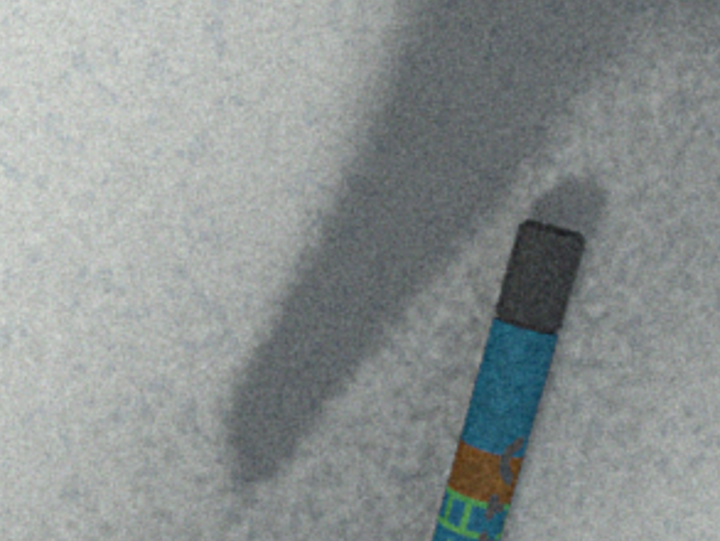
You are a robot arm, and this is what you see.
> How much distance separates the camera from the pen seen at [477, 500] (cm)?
16.4 cm.
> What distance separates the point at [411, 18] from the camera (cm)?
16.4 cm.
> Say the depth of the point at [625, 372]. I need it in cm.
17.4 cm.
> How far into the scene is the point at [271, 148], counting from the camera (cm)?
16.4 cm.
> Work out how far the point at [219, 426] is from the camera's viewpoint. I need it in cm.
16.9 cm.
